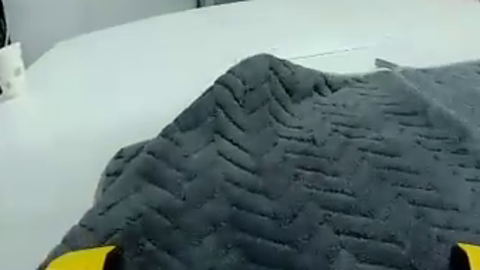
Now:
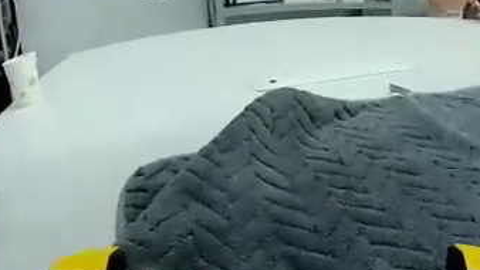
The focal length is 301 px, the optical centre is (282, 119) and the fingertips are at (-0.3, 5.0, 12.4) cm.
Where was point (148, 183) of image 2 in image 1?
[124, 166]
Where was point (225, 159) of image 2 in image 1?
[185, 138]
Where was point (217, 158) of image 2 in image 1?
[178, 137]
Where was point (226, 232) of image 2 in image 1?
[179, 213]
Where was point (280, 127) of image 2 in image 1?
[252, 100]
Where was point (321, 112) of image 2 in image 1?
[299, 85]
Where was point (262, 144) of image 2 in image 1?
[229, 119]
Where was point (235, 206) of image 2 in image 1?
[191, 186]
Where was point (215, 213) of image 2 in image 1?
[168, 194]
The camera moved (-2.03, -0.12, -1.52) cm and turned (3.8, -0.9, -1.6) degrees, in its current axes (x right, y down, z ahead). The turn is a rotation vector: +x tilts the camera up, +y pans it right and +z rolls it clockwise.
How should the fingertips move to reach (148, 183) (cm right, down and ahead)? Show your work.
Match in image 1: (124, 166)
Lens distortion: too large to triangulate
Estimated depth: about 20.2 cm
Right of the camera: about -9.8 cm
Down from the camera: about 4.7 cm
From the fingertips = (right, down, depth) - fingertips = (-9.8, 4.7, 20.2) - (-0.3, 5.0, 12.4) = (-9.5, -0.3, 7.8) cm
Is that point where the fingertips would close? no
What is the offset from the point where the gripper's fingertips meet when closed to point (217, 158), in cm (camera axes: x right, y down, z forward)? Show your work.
Match in image 1: (178, 137)
Lens distortion: too large to triangulate
Estimated depth: about 19.5 cm
Right of the camera = (x - centre x) * depth / focal length = (217 - 282) * 19.5 / 301 = -4.2 cm
Down from the camera = (y - centre y) * depth / focal length = (158 - 119) * 19.5 / 301 = 2.5 cm
From the fingertips = (right, down, depth) - fingertips = (-4.2, 2.5, 19.5) - (-0.3, 5.0, 12.4) = (-3.9, -2.5, 7.1) cm
Is that point where the fingertips would close? no
